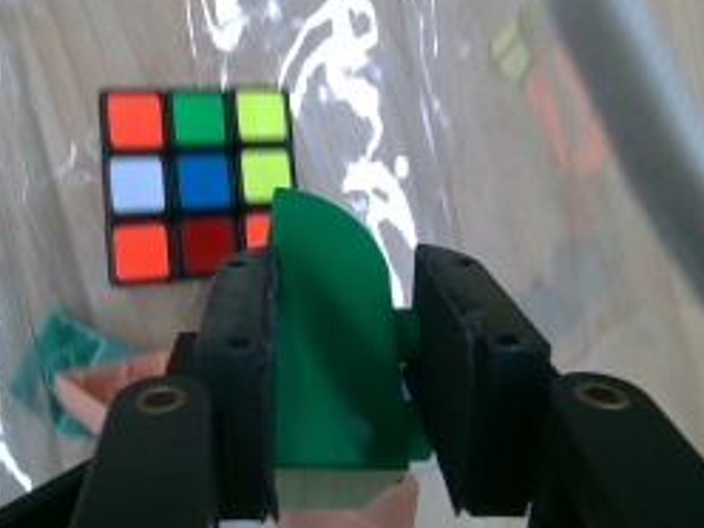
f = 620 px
Q1. To slide the colour cube at [200, 180] until it touches the green block at [333, 339], which way, right or left, must the colour cube at [200, 180] be pushed as seen in the image?
A1. right

Q2. After a horizontal flip of the image, would the green block at [333, 339] sit on the left side of the colour cube at [200, 180]?
A2. yes

Q3. Suppose the colour cube at [200, 180] and the green block at [333, 339] were aligned directly in front of the lens, one behind the other. Which would be hidden, the colour cube at [200, 180] or the green block at [333, 339]?
A3. the colour cube

